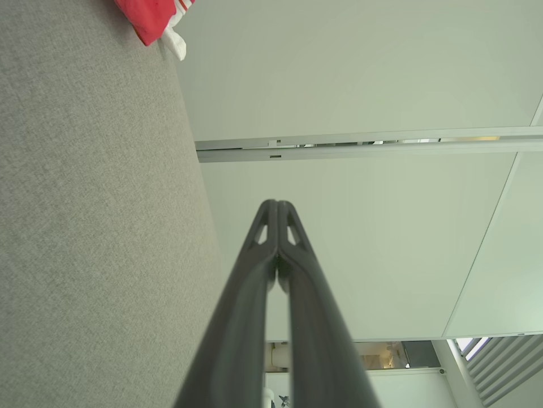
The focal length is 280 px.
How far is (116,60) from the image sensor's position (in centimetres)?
23.1

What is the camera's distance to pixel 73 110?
18.5cm

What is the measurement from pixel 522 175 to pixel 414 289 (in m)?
0.556

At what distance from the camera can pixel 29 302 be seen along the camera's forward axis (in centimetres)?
15.7

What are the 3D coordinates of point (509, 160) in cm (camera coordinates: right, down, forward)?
(70.9, -13.0, 80.2)

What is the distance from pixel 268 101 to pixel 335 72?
18.8 centimetres

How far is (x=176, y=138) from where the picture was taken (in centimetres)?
36.0

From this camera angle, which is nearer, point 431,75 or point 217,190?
point 431,75

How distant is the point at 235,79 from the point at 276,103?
13.0 centimetres

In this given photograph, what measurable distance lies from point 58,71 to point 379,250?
3.411 feet

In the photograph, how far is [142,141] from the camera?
27.4cm

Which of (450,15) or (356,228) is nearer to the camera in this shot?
(450,15)

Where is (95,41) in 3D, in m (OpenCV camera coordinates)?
(-0.138, -0.128, 0.205)

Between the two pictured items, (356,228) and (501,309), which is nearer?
(356,228)

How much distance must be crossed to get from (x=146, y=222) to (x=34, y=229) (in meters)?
0.124

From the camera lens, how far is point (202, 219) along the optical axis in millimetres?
470

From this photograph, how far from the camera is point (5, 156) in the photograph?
141 millimetres

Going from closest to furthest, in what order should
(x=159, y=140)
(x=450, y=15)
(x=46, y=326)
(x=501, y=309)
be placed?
(x=46, y=326) → (x=159, y=140) → (x=450, y=15) → (x=501, y=309)

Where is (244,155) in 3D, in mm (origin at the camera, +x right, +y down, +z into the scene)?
(-83, -152, 853)

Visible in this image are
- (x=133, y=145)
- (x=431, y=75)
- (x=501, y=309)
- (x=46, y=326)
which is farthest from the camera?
(x=501, y=309)

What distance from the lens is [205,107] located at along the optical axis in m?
0.771

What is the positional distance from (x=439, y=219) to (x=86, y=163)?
102.0 cm

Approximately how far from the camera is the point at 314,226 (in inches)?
38.57
